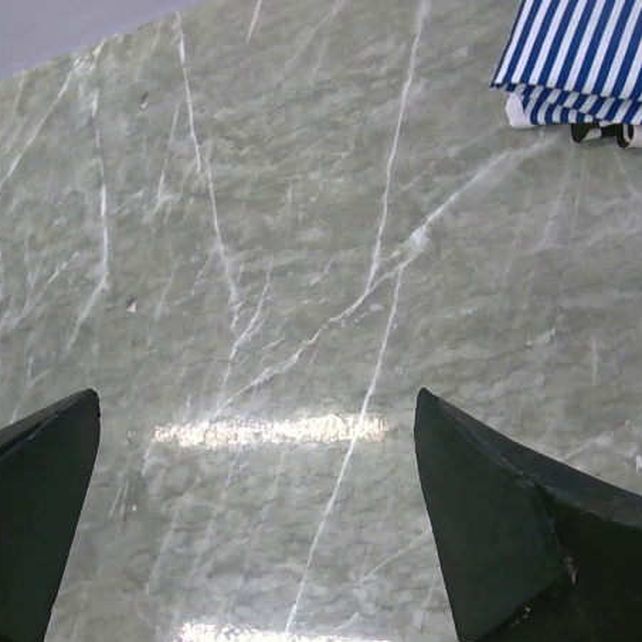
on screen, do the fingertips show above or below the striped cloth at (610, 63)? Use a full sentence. In the picture, the fingertips are below the striped cloth at (610, 63).
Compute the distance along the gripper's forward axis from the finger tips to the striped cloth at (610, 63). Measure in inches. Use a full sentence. Along where the gripper points, the separation between its tips and the striped cloth at (610, 63) is 9.2 inches.
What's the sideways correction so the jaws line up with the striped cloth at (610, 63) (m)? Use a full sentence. The horizontal offset in the image from the tool tip to the striped cloth at (610, 63) is 0.190 metres right.
